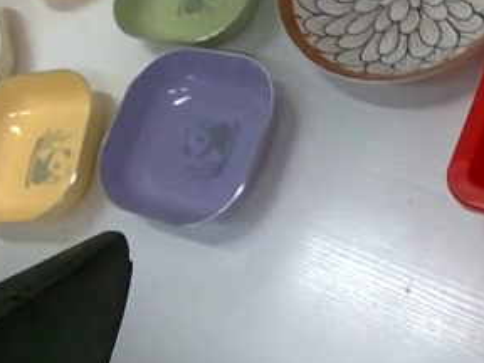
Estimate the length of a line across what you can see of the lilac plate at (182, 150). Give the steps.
True size ≈ 14.7 cm
Edges: (158, 221), (215, 50)
Size in the image = √((215 − 158)² + (221 − 50)²) = 180 px
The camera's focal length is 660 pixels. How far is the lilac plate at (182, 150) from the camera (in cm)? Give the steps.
Depth = focal length × true size / size in the image = 660 × 14.7 / 180 = 53.9 cm
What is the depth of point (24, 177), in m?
0.601
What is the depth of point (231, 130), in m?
0.541
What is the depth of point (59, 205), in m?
0.552
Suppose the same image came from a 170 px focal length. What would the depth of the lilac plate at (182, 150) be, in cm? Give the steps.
Depth = focal length × true size / size in the image = 170 × 14.7 / 180 = 13.9 cm
